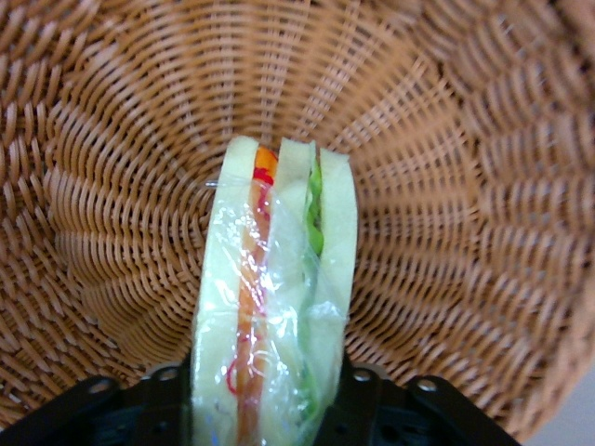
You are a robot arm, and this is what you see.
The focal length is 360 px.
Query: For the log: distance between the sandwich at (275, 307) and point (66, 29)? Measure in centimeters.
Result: 15.1 cm.
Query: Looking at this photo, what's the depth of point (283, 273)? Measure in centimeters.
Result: 11.5 cm.
